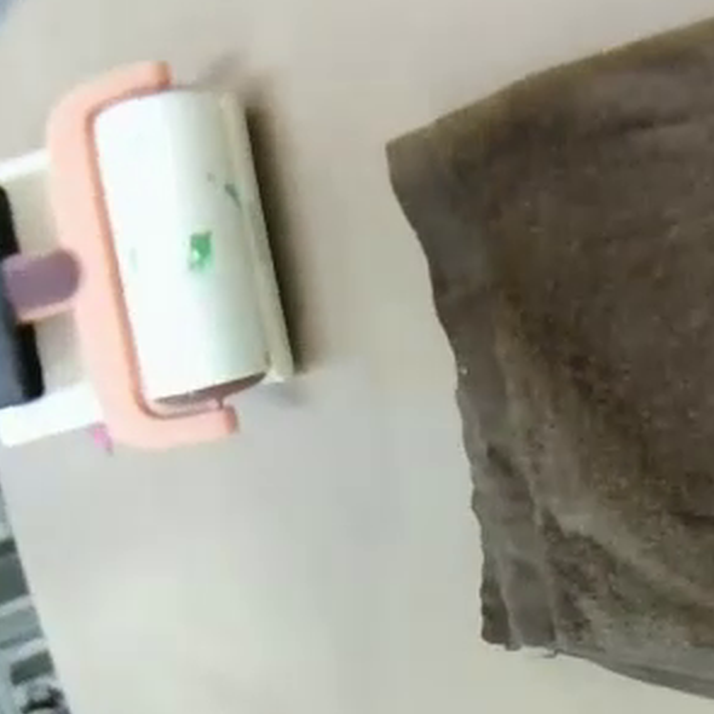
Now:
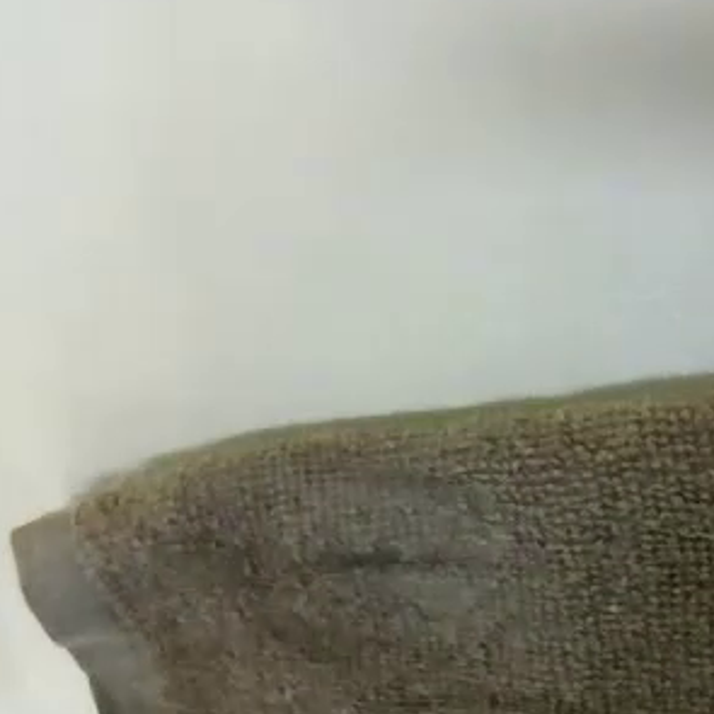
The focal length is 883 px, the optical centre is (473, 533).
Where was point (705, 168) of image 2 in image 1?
out of view
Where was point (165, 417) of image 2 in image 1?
[500, 72]
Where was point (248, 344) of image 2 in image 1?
[557, 13]
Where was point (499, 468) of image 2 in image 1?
[709, 35]
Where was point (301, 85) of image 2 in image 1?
out of view
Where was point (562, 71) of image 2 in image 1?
out of view
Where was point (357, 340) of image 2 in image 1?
out of view
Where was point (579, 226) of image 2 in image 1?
out of view
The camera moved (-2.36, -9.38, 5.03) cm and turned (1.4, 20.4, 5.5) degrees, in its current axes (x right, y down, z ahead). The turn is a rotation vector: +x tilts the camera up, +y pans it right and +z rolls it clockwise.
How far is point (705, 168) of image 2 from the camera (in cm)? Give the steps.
Match in image 1: out of view, so can't triangulate
Depth by eye ≈ 10.7 cm
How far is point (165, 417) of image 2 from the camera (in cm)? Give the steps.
Match in image 1: (500, 72)
Lens distortion: too large to triangulate
Depth by eye ≈ 15.6 cm
